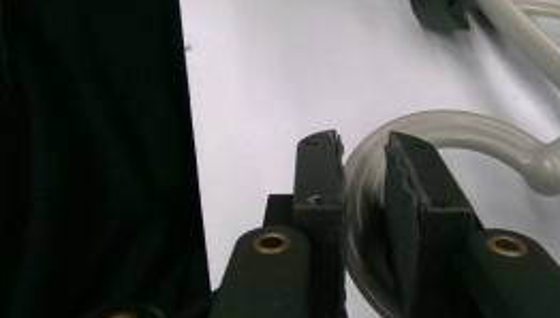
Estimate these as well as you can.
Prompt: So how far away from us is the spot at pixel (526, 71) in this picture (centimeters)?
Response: About 16.8 centimeters

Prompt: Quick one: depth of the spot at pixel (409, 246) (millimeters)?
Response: About 75 millimeters

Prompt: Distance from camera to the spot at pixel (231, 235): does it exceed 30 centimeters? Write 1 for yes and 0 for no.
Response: 0

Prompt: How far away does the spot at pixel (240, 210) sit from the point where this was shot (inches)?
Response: About 6.3 inches

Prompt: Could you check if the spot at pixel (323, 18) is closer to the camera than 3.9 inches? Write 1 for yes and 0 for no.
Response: 0

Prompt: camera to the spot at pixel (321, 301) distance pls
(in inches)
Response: About 3.0 inches

